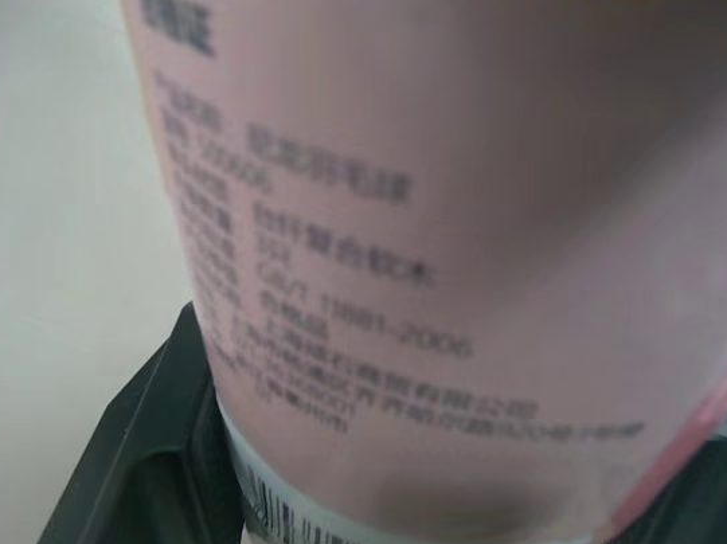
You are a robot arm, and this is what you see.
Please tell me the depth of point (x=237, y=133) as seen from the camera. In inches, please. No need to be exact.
About 2 inches.

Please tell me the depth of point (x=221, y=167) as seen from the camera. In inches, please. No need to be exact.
About 2 inches.

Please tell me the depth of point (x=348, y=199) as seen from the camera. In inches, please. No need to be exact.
About 2 inches.

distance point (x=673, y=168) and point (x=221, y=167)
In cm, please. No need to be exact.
Somewhere around 4 centimetres.

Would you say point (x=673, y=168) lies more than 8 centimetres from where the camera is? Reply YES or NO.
NO.

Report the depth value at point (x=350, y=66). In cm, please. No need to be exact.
That's 4 centimetres.

